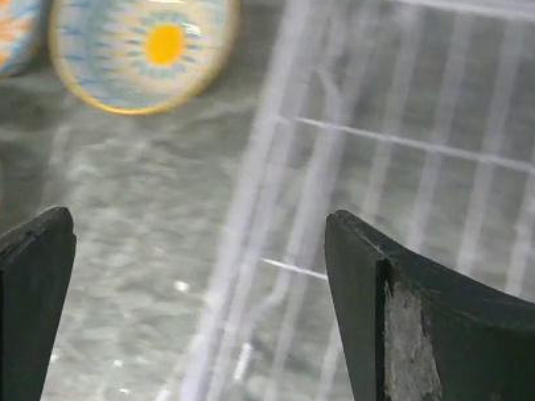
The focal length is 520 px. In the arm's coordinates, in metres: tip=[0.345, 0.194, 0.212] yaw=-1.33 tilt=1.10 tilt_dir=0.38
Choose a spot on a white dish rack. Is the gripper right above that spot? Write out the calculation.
White dish rack: at (451, 114)
Spot straight below the gripper: (288, 240)
Gap right in the picture ≈ 0.105 m
Gap up in the picture ≈ 0.080 m
Picture right, in the arm's axes = (cos(yaw), sin(yaw)) = (cos(-1.33), sin(-1.33)) = (0.238, -0.971)
Picture up, in the arm's axes = (-sin(yaw), cos(yaw)) = (0.971, 0.238)
Move = gap right × picture right + gap up × picture up = 0.105 × (0.238, -0.971) + 0.080 × (0.971, 0.238) = (0.103, -0.083) m
New position = tip + move = (0.345, 0.194) + (0.103, -0.083) = (0.448, 0.111) m
Length of the move = √(0.103² + (-0.083)²) = 0.132 m
Lined up (within 0.02 m)? 0.132 ≥ 0.02, so no
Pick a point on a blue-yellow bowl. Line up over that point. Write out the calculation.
Blue-yellow bowl: at (145, 11)
Spot straight below the gripper: (288, 240)
Gap right in the picture ≈ -0.099 m
Gap up in the picture ≈ 0.164 m
Picture right, in the arm's axes = (cos(yaw), sin(yaw)) = (cos(-1.33), sin(-1.33)) = (0.238, -0.971)
Picture up, in the arm's axes = (-sin(yaw), cos(yaw)) = (0.971, 0.238)
Move = gap right × picture right + gap up × picture up = -0.099 × (0.238, -0.971) + 0.164 × (0.971, 0.238) = (0.136, 0.135) m
New position = tip + move = (0.345, 0.194) + (0.136, 0.135) = (0.481, 0.329) m
Length of the move = √(0.136² + 0.135²) = 0.192 m
Already lined up (within 0.02 m)? 0.192 ≥ 0.02, so no
